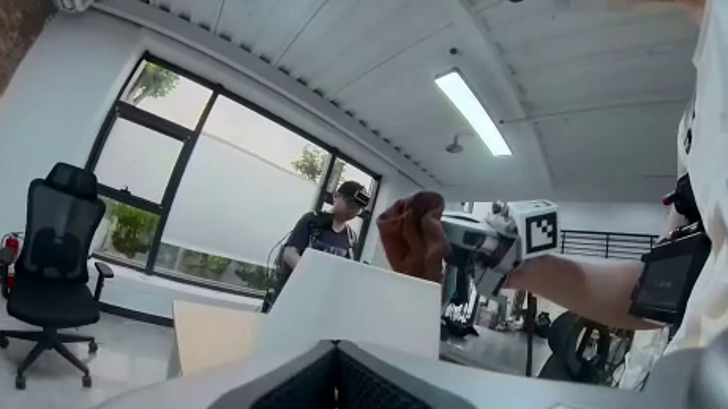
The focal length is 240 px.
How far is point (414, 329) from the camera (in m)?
0.190
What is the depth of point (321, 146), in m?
3.133
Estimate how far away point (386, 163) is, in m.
3.496
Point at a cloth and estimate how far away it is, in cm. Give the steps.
Pixel: (412, 234)
Opposite edges: (382, 241), (444, 235)
Size in the image = √((444 - 382)² + (241 - 235)²) = 62 px
True size ≈ 8.8 cm
Depth = focal length · true size / size in the image = 240 · 8.8 / 62 = 34.1 cm
